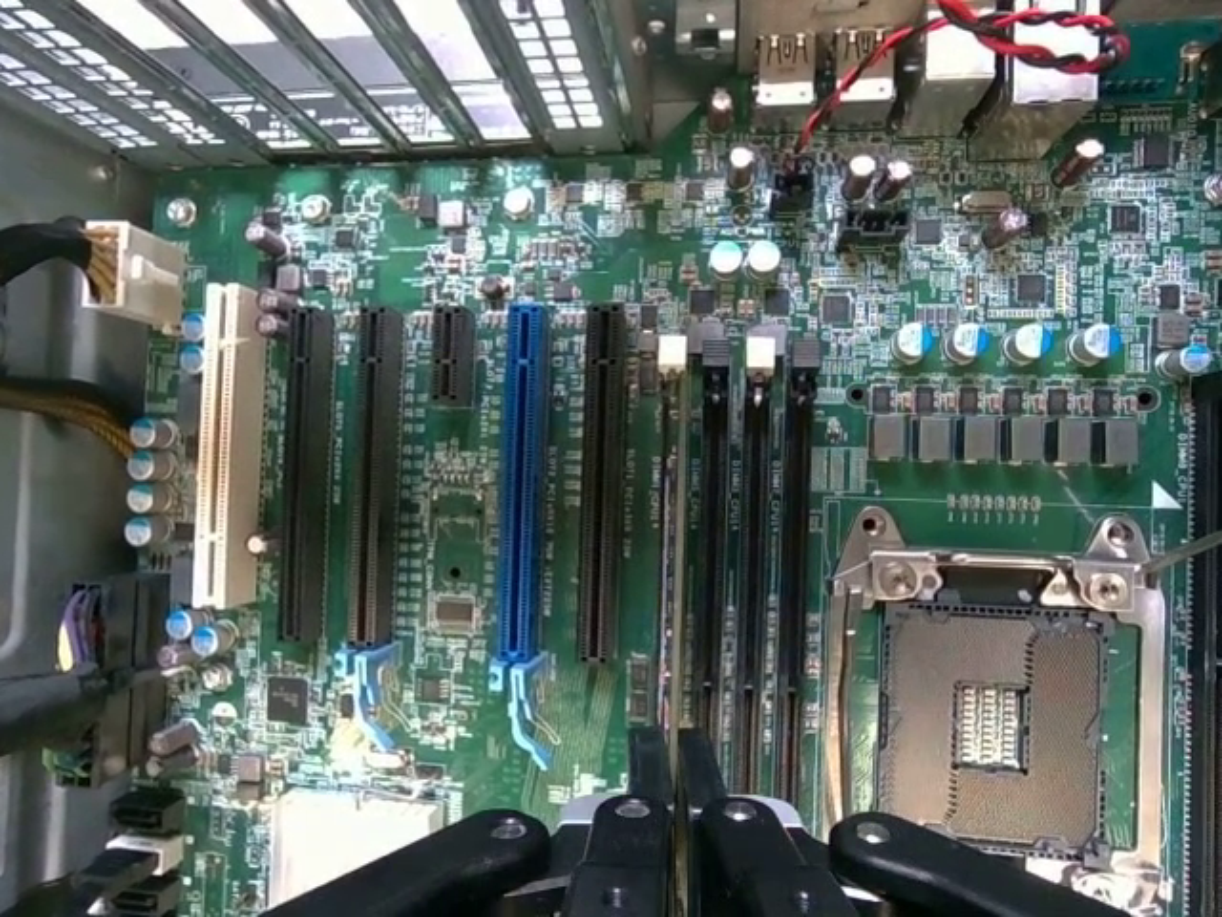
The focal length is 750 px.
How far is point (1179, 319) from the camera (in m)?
0.18
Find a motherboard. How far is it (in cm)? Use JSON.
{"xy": [459, 574], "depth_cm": 20.2}
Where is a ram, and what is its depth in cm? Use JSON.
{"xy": [669, 574], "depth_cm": 19.1}
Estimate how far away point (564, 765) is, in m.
0.20
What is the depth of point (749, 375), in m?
0.18
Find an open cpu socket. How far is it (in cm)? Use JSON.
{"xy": [993, 715], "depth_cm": 18.0}
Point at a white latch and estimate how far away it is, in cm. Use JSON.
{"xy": [669, 354], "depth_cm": 17.7}
